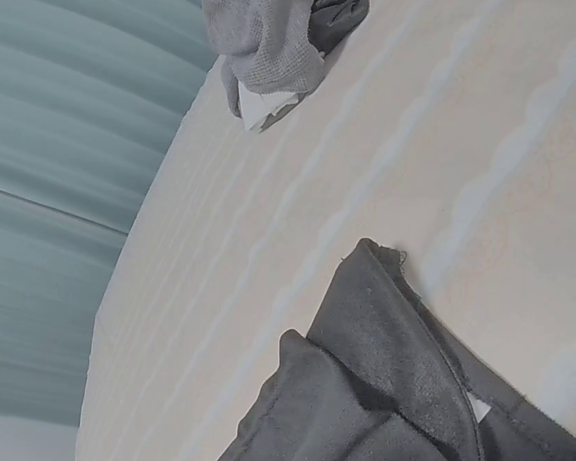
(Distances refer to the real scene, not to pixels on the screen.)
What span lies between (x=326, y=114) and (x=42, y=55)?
1.45 metres

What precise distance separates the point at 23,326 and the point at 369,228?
2.06m

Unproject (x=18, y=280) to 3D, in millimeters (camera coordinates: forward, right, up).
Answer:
(1499, -1321, -161)

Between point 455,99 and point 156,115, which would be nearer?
point 455,99

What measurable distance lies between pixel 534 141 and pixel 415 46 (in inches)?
5.36

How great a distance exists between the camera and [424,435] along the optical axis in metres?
0.11

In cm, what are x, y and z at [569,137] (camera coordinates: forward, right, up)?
(12.4, 10.9, 4.4)

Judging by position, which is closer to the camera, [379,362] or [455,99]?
[379,362]

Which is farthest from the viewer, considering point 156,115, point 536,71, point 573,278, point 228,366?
point 156,115

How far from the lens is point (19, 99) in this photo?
1238mm

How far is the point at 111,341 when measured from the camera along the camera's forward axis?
31.94 inches

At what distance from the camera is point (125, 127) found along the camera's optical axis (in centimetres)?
141.4

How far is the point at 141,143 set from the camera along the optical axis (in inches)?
57.34

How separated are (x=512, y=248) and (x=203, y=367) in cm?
26.3

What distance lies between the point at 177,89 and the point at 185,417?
1.39m

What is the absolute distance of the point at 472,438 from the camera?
97 mm

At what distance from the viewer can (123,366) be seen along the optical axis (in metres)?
0.58

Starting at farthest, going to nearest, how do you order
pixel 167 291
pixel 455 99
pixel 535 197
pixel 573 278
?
1. pixel 167 291
2. pixel 455 99
3. pixel 535 197
4. pixel 573 278

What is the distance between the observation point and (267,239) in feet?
0.96

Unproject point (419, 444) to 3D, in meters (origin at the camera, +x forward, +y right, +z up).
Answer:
(0.105, 0.048, -0.072)

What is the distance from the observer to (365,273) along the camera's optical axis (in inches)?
6.20

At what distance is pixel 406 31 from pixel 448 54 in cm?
6.6

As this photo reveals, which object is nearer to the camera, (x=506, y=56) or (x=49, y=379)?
(x=506, y=56)
